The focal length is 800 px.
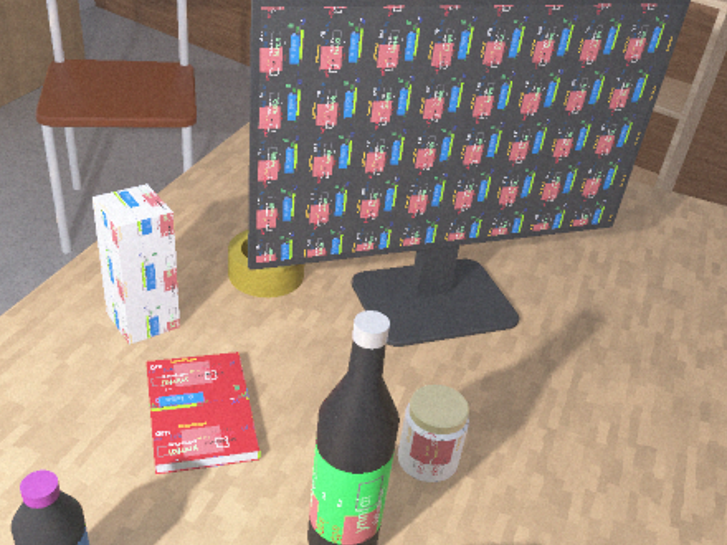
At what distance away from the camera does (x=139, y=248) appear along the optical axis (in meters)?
0.983

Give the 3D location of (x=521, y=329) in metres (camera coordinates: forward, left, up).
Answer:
(1.164, -0.231, -0.083)

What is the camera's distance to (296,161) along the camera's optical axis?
96.7 cm

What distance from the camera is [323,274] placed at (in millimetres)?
1223

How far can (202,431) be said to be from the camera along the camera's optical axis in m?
0.926

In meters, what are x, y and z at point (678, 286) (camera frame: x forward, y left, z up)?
(1.294, -0.514, -0.023)

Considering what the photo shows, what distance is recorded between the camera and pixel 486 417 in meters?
1.013

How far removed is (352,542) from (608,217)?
0.664 m

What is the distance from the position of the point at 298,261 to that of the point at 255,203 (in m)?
0.112

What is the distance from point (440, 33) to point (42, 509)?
65.0cm

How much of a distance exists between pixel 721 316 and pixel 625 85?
0.420 meters

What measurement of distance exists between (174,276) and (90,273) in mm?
201

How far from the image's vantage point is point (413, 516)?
34.59 inches

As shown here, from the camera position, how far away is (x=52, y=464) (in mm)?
889

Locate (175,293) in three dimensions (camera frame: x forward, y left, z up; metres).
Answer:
(1.056, 0.247, -0.027)

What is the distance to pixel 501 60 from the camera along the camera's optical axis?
97.9 cm

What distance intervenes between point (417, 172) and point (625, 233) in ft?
1.795

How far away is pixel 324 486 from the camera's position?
2.481 ft
